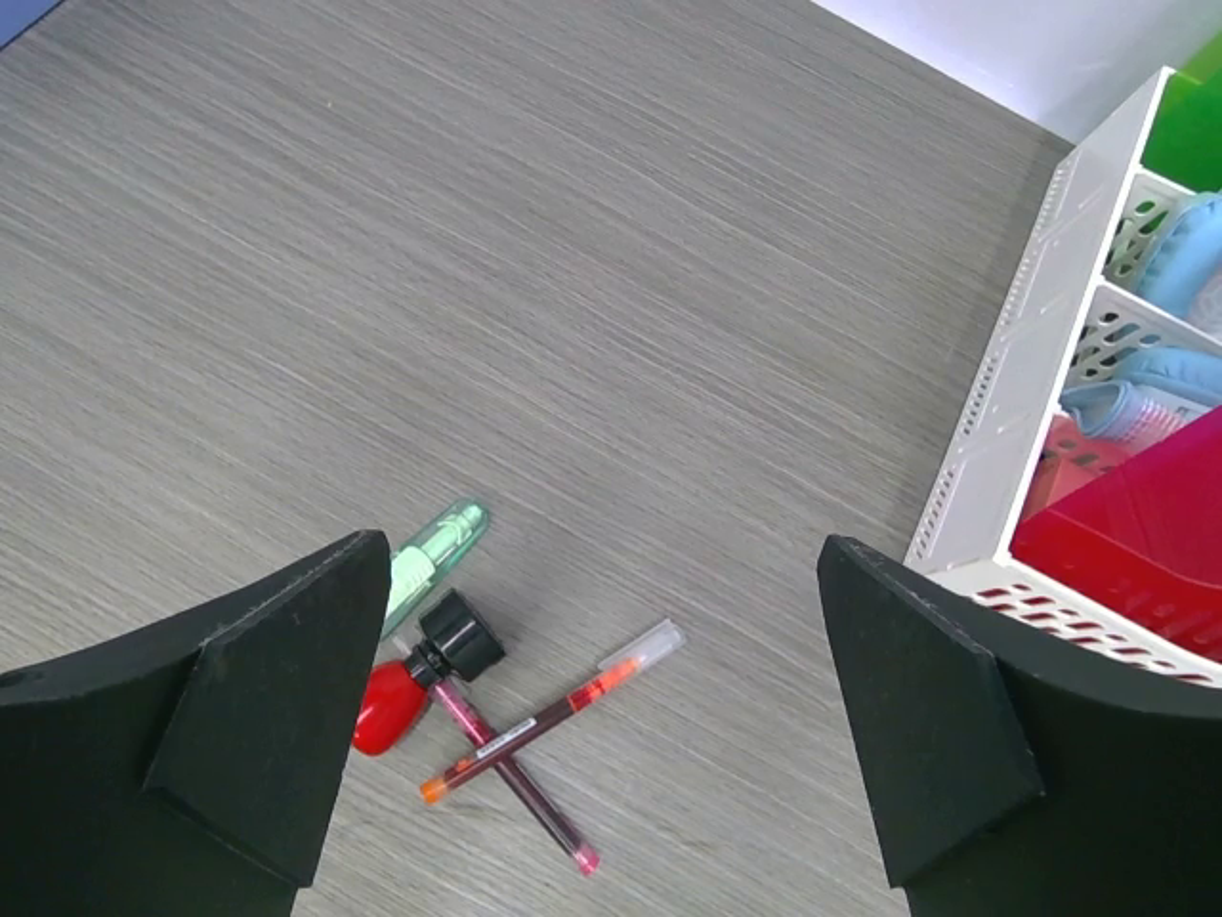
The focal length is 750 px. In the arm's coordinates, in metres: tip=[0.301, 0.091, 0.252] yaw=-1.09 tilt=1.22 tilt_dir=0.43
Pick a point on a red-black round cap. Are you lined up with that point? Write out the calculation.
Red-black round cap: at (455, 637)
Where the gripper would land if lowered straight down: (549, 652)
Offset right in the image ≈ -0.044 m
Offset up in the image ≈ 0.003 m
Image right, in the arm's axes = (cos(yaw), sin(yaw)) = (cos(-1.09), sin(-1.09)) = (0.462, -0.887)
Image up, in the arm's axes = (-sin(yaw), cos(yaw)) = (0.887, 0.462)
Move = offset right × image right + offset up × image up = -0.044 × (0.462, -0.887) + 0.003 × (0.887, 0.462) = (-0.018, 0.040) m
Target = tip + move = (0.301, 0.091) + (-0.018, 0.040) = (0.283, 0.131) m
Distance to move = √((-0.018)² + 0.040²) = 0.044 m
Lined up (within 0.02 m)? 0.044 ≥ 0.02, so no
